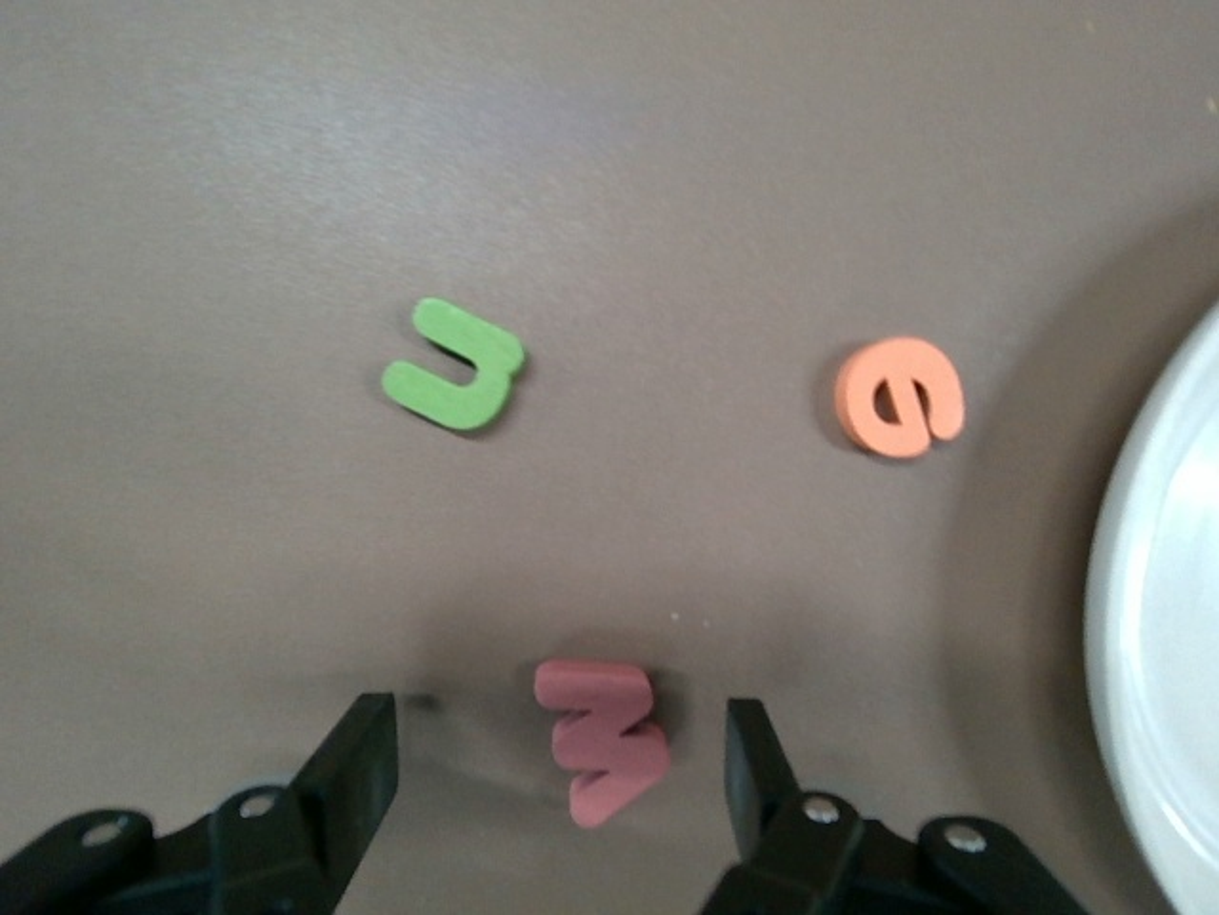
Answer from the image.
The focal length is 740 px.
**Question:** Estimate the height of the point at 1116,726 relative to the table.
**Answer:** It's 1.8 centimetres up.

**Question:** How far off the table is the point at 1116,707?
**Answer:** Its height is 1.8 centimetres.

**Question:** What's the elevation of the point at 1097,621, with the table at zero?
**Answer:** Its height is 1.9 centimetres.

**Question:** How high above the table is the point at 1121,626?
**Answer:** It's 1.6 centimetres up.

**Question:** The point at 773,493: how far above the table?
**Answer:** It's 0.0 centimetres up.

